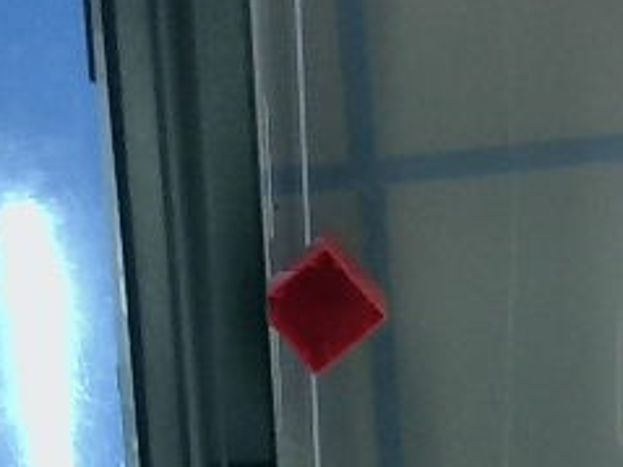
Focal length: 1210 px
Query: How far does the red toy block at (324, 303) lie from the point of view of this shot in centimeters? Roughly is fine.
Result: 39 cm.
